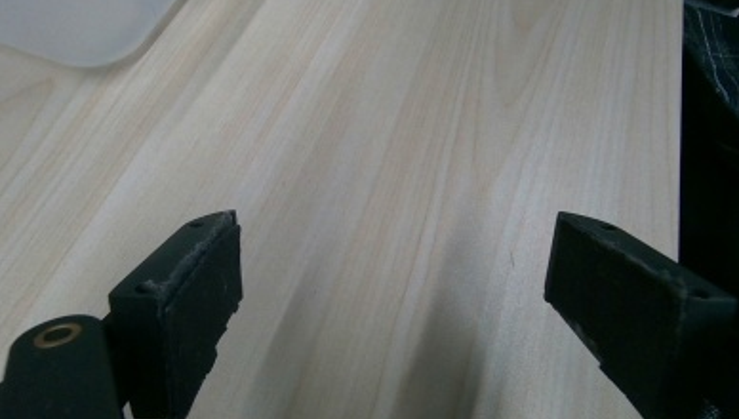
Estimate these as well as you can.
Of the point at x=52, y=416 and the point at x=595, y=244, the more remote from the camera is the point at x=595, y=244.
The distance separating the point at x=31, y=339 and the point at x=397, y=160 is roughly 117 mm.
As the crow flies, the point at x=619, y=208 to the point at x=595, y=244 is 88 mm.
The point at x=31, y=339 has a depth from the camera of 57 mm.
